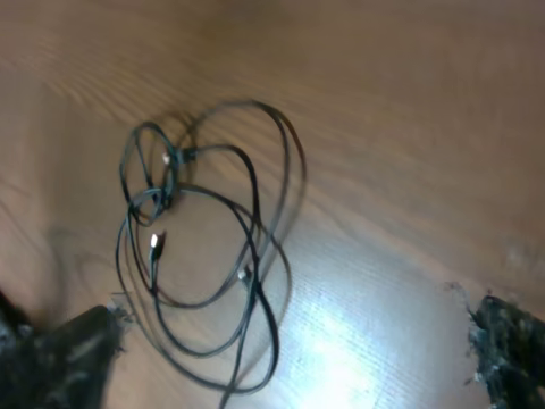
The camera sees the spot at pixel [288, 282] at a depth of 36.3 centimetres.
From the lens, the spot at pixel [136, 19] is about 48.6 centimetres away.
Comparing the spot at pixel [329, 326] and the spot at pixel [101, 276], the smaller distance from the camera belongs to the spot at pixel [329, 326].
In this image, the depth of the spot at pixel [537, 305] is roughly 25.5 centimetres.
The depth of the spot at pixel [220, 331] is 41.0 centimetres.
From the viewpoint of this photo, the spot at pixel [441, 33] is 28.9 centimetres away.
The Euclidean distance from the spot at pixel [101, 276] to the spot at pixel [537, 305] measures 50.9 centimetres.
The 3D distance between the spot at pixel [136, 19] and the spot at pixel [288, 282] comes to 39.3 centimetres.
